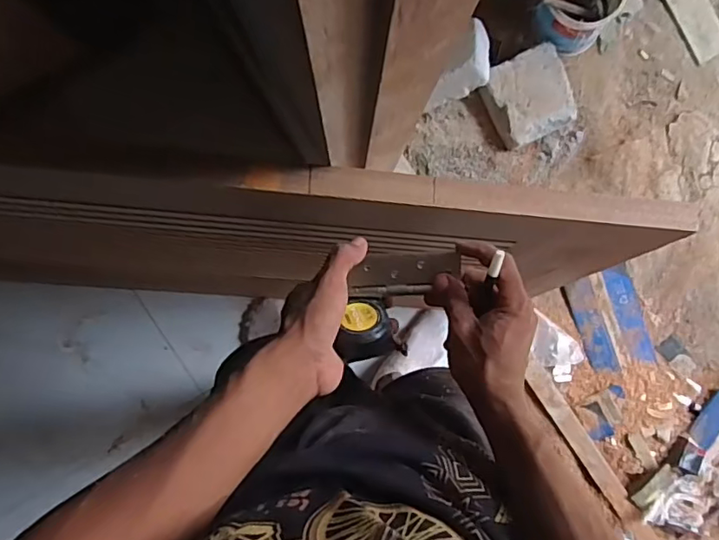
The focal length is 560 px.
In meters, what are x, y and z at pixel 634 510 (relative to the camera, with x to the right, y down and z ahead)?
(0.707, 0.617, 1.322)

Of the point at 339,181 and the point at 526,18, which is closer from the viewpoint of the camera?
the point at 339,181

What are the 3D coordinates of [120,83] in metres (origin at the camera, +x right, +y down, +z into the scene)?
(-0.549, -0.430, 1.400)

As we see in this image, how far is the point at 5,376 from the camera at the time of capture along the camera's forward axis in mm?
1284

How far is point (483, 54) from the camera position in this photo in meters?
1.279

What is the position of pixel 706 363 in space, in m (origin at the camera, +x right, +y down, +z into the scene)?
(0.924, 0.248, 1.369)

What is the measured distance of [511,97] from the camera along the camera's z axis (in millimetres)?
1301

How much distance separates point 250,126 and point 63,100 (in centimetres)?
42.9

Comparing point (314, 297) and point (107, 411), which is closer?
point (314, 297)

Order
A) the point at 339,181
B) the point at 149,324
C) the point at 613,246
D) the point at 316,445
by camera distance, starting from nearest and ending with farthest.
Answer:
1. the point at 316,445
2. the point at 339,181
3. the point at 613,246
4. the point at 149,324

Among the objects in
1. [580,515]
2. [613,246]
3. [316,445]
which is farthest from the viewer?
[613,246]

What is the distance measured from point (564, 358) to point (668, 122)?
2.130ft

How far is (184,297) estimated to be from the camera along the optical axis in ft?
4.265

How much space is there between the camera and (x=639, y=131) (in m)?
1.345

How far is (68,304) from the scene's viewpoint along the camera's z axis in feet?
4.269

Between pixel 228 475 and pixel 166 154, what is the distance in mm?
1288

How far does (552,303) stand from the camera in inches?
55.09

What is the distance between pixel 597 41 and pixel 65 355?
1448 mm

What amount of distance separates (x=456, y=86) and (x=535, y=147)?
26.3 centimetres

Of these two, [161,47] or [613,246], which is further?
[161,47]

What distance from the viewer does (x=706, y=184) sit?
4.334 ft

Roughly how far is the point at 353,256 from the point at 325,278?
3.8cm

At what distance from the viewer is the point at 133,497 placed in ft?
1.178
